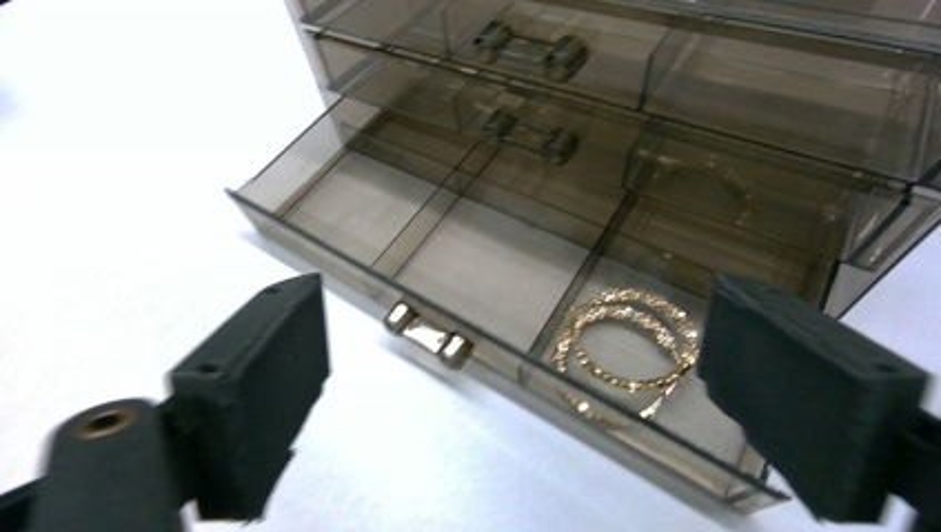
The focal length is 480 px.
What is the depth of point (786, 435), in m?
0.07
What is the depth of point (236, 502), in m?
0.07
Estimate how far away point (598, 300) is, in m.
0.19
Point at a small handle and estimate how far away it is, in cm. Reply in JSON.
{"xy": [407, 324], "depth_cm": 17.8}
